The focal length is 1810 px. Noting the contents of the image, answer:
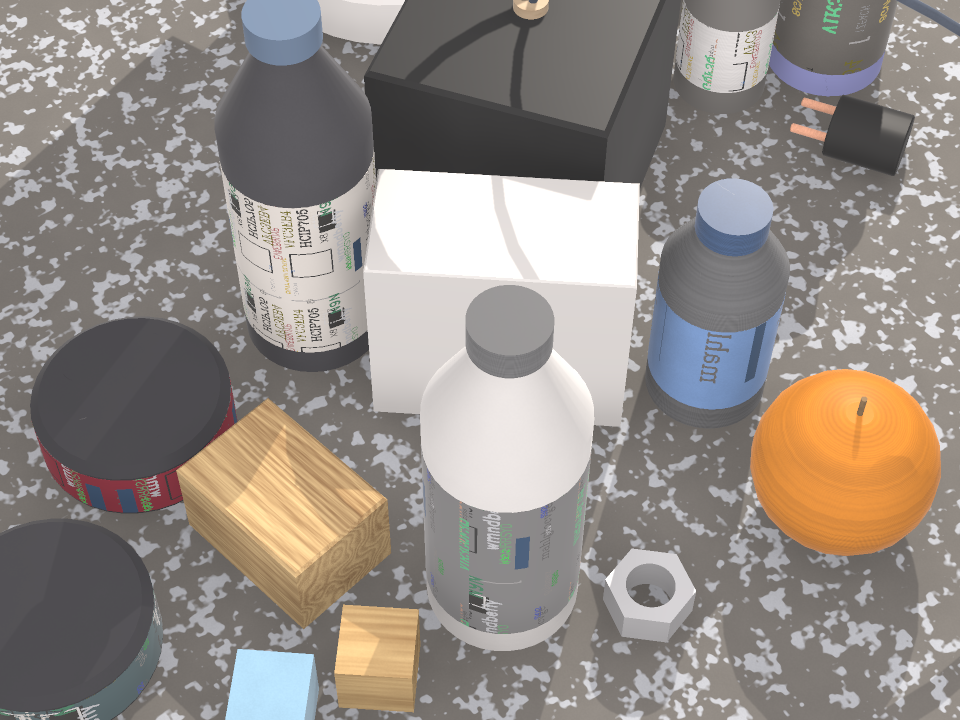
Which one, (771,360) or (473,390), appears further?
(771,360)

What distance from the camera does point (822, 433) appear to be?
0.715 meters

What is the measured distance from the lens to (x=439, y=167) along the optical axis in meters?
0.794

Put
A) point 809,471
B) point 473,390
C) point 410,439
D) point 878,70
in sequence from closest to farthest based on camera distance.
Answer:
point 473,390 → point 809,471 → point 410,439 → point 878,70

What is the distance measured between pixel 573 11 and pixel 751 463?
21.1 centimetres

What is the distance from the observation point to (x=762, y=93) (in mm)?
920

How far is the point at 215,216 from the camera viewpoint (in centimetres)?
87.0

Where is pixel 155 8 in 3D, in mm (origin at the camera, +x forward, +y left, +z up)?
(956, 172, 186)

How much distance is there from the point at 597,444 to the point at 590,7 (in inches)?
7.51

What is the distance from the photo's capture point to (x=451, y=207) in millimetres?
743

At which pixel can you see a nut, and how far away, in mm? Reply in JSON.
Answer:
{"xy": [655, 574], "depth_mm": 745}

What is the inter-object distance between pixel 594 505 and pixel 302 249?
0.544 feet

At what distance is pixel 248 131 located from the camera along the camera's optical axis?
70.6cm

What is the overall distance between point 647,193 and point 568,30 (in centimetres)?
12.6

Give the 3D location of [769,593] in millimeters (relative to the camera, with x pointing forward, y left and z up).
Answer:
(750, -120, -97)

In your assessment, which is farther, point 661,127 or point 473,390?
point 661,127

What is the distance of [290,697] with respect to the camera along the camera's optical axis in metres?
0.689

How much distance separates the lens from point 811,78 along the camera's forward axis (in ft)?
2.993

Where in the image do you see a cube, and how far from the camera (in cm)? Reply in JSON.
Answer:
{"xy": [377, 658], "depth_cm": 69.8}
